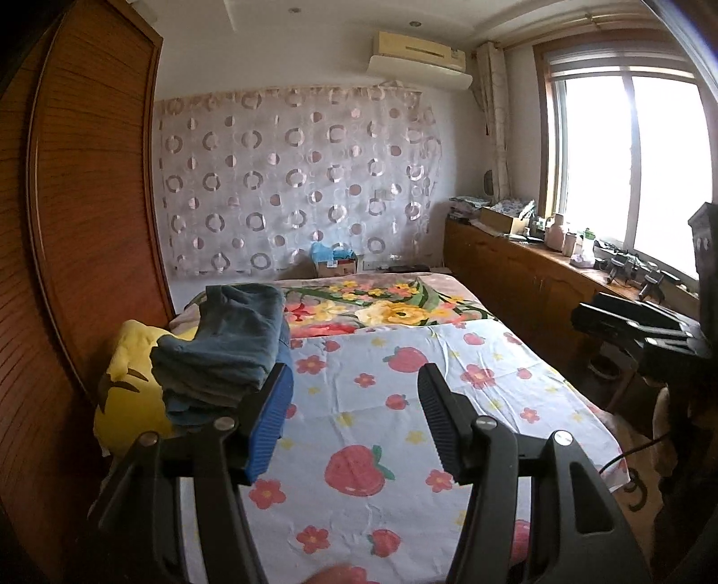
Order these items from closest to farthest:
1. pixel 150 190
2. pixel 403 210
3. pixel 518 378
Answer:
pixel 518 378 < pixel 150 190 < pixel 403 210

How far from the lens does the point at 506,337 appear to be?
0.552 m

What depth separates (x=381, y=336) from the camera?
570mm

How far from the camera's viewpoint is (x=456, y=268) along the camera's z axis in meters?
2.249

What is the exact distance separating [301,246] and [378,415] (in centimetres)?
189.6

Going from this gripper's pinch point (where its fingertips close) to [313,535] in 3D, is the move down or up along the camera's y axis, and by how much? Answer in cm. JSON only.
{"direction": "down", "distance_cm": 21.2}

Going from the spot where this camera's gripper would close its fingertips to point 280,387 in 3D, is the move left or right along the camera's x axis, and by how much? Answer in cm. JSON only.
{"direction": "left", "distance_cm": 3.0}

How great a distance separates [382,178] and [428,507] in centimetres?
214.7

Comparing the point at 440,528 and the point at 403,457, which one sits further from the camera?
the point at 403,457

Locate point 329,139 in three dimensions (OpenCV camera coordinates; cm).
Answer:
(-20.4, -119.6, 181.4)

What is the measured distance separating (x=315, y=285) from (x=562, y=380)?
1.284m

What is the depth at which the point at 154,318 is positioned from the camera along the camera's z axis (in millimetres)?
963

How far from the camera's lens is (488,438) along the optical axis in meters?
0.067

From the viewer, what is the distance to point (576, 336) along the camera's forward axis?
1.143m

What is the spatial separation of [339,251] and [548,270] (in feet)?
4.998

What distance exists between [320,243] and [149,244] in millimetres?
1370

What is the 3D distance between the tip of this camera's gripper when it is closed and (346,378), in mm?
336

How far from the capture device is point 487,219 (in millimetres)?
1846

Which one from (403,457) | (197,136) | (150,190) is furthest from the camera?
(197,136)

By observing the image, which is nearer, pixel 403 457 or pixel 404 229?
pixel 403 457

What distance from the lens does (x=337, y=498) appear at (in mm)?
253

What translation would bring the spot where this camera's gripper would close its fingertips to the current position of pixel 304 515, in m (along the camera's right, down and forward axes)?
(-0.058, 0.201, 0.100)

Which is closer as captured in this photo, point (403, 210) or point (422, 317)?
point (422, 317)

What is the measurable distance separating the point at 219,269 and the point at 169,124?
4.176 feet

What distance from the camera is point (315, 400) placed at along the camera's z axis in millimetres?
400

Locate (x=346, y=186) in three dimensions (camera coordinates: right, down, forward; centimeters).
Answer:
(-7.9, -86.9, 200.5)

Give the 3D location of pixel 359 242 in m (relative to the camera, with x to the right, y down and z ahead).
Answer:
(0.019, -0.456, 2.210)
